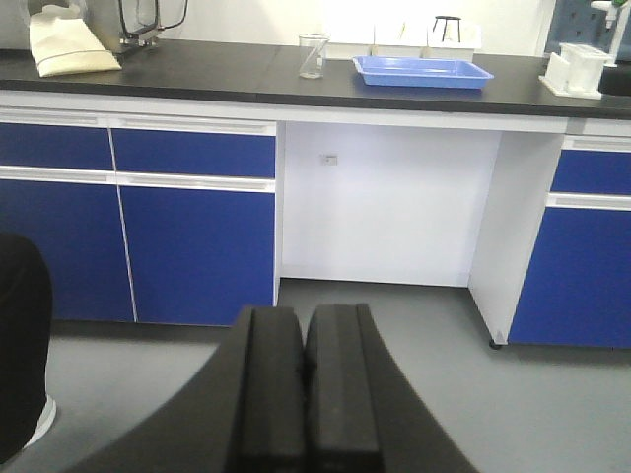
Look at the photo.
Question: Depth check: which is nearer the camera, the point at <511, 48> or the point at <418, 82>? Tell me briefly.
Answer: The point at <418, 82> sits closer.

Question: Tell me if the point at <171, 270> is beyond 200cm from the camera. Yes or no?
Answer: No.

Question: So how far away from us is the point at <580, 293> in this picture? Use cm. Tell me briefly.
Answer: Its depth is about 126.6cm.

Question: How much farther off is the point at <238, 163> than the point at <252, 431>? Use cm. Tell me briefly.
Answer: 106.9cm behind.

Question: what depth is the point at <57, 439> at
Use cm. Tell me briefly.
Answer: Its depth is about 110.3cm.

